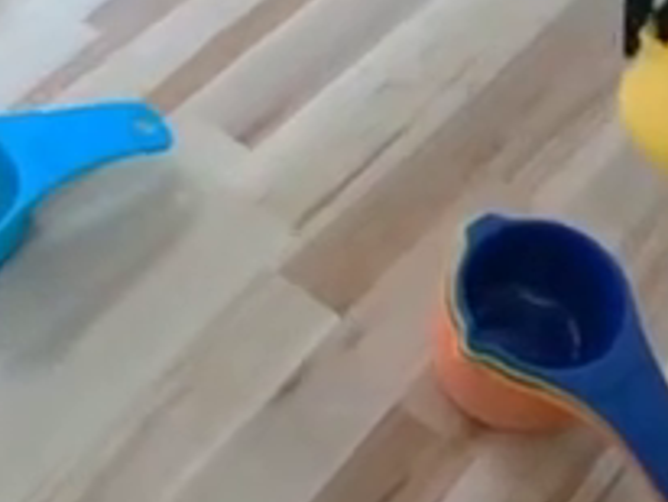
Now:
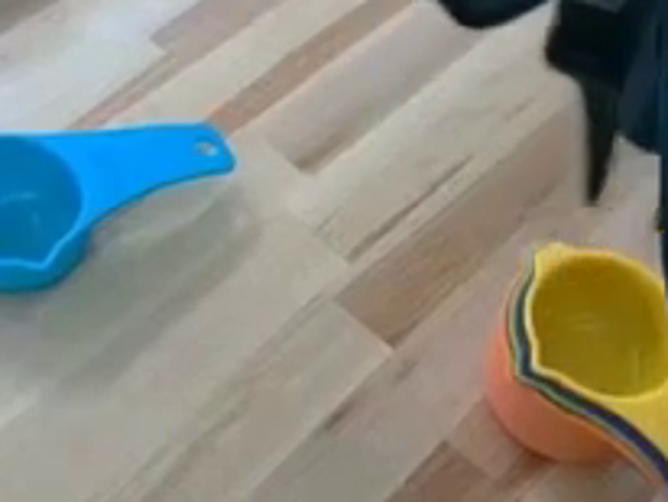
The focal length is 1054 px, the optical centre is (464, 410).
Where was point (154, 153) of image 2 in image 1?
[90, 133]
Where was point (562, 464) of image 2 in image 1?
[511, 432]
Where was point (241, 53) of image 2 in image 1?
[175, 30]
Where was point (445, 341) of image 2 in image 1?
[393, 307]
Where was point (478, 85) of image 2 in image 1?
[415, 54]
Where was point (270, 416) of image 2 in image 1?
[221, 388]
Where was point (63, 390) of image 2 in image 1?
[10, 373]
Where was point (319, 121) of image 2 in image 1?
[257, 94]
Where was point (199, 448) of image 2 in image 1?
[150, 423]
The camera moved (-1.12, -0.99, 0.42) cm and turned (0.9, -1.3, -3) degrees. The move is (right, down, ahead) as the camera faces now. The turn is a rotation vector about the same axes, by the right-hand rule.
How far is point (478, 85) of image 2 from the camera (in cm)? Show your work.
Match in image 1: (415, 54)
Lens distortion: small
With the camera's turn undone = (415, 54) rotated by (-0.9, 1.3, 3) degrees = (457, 71)
Disparity in x = 457 - 478 = -21 px
Pixels from centre = 457 - 464 = -7 px
Depth = (focal length * move right - pixels from centre * move ahead) / disparity = (1054 * (-1.12) - (-7) * 0.42) / (-21) = (-1180.48 - (-2.94)) / (-21) = -1177.54 / (-21) = 56.1 cm
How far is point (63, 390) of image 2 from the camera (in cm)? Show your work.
Match in image 1: (10, 373)
Lens distortion: small
With the camera's turn undone = (10, 373) rotated by (-0.9, 1.3, 3) degrees = (40, 367)
Disparity in x = 40 - 63 = -23 px
Pixels from centre = 40 - 464 = -424 px
Depth = (focal length * move right - pixels from centre * move ahead) / disparity = (1054 * (-1.12) - (-424) * 0.42) / (-23) = (-1180.48 - (-178.08)) / (-23) = -1002.4 / (-23) = 43.6 cm
